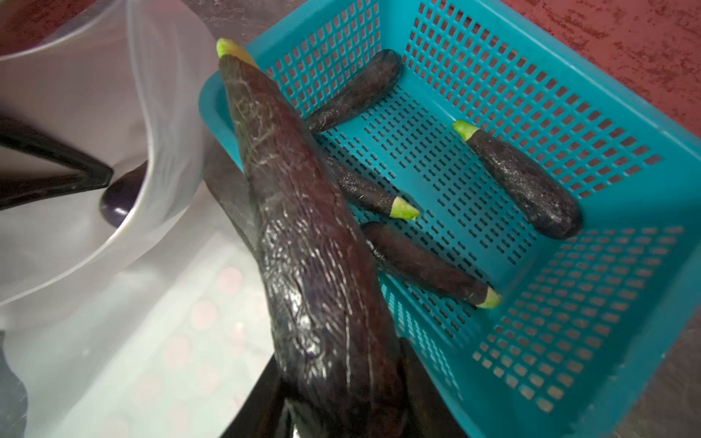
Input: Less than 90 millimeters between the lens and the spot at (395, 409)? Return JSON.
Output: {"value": true}
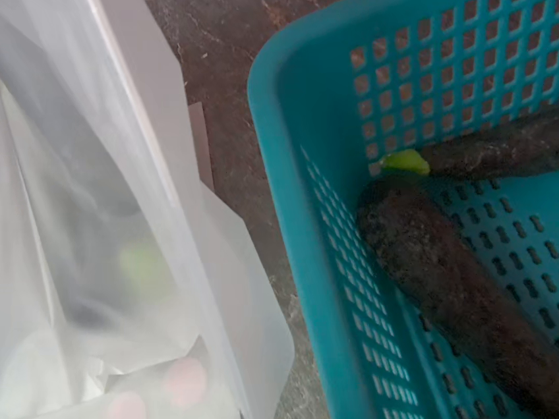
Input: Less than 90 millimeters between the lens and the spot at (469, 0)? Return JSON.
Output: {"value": false}
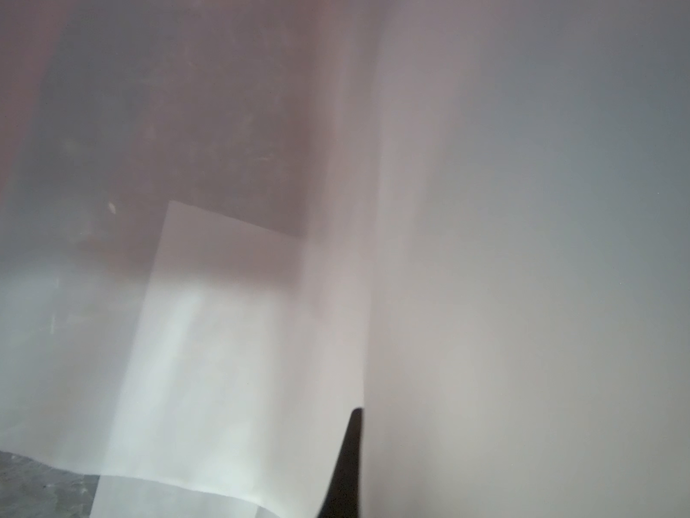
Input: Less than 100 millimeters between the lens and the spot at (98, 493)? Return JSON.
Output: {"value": false}
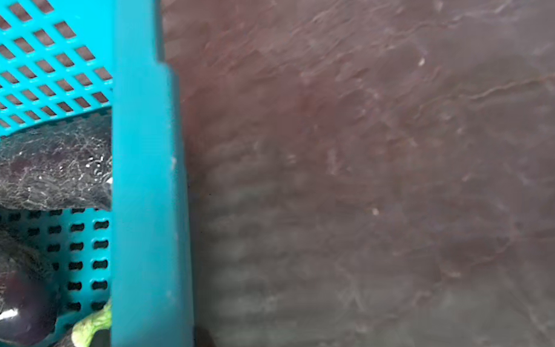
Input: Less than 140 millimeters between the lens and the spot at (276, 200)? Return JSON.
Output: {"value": false}
